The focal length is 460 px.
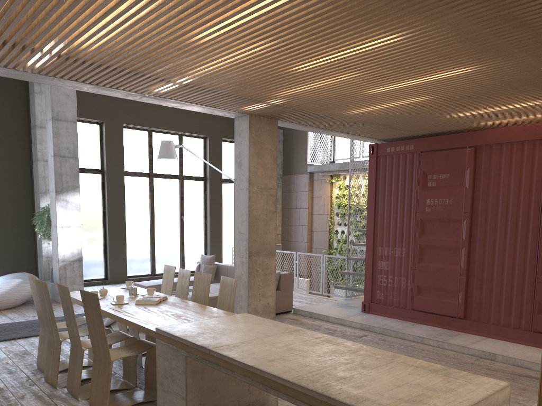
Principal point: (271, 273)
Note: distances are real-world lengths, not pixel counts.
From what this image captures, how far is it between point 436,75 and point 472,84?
555mm

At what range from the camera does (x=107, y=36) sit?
3640mm

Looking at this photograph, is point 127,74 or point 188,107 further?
point 188,107

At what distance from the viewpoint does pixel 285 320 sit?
8507 millimetres

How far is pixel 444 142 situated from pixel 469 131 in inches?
17.2

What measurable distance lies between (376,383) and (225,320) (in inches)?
76.7

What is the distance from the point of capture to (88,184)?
39.7 ft

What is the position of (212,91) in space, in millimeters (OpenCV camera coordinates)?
(-644, -2001, 5107)

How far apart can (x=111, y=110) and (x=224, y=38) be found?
379 inches

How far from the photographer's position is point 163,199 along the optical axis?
1354cm

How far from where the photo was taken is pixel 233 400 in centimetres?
408

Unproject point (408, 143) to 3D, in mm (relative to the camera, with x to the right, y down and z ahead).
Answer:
(2304, -2172, 7787)

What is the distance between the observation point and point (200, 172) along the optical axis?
14281mm

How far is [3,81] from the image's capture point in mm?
10177

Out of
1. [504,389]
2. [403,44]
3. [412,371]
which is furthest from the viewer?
[403,44]

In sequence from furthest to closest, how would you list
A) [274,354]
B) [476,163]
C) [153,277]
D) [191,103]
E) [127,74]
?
[153,277], [476,163], [191,103], [127,74], [274,354]

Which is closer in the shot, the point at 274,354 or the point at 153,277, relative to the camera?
the point at 274,354

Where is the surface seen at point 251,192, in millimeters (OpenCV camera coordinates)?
(-268, -1112, 6430)

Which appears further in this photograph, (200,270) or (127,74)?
(200,270)

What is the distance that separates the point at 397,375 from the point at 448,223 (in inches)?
200

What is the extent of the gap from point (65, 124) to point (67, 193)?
55.3 inches

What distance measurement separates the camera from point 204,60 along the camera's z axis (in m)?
4.09

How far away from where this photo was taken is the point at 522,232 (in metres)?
6.57
